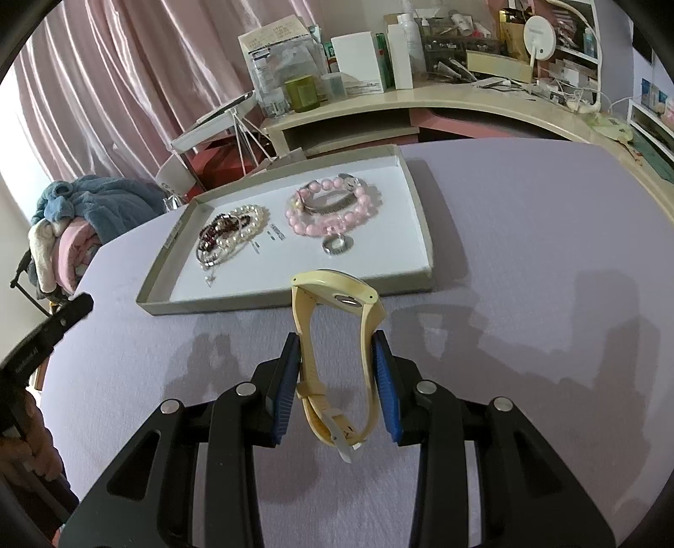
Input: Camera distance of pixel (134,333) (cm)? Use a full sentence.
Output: Pixel (134,333) is at a depth of 23.6 centimeters.
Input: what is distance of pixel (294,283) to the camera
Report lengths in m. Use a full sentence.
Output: The estimated depth of pixel (294,283) from the camera is 0.126 meters.
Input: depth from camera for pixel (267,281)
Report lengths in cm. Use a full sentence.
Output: In camera coordinates, pixel (267,281) has a depth of 22.7 centimeters.
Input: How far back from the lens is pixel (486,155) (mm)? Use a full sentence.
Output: Seen from the camera, pixel (486,155) lies at a depth of 267 millimeters.
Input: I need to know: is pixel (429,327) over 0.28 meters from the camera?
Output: No.
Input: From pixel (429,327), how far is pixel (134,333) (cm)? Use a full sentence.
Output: The actual distance between pixel (429,327) and pixel (134,333) is close to 31.4 centimeters.
